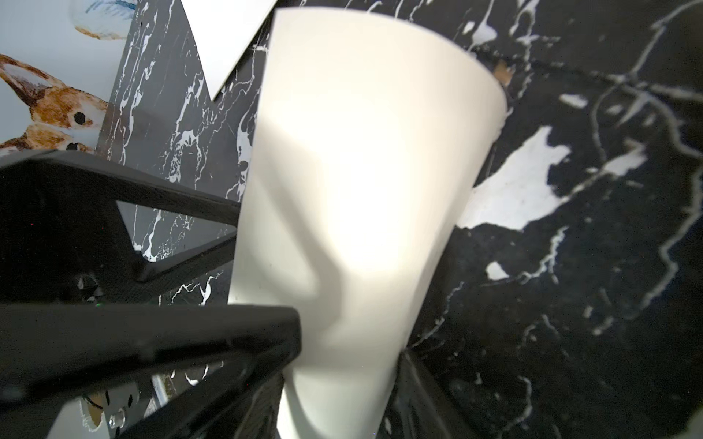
Q: Would the gripper have to move left or right to meet the white envelope at <225, 22>?
A: left
Q: Tell me how much farther the gripper must advance to line up with the white envelope at <225, 22>. (Unit: cm)
A: 16.9
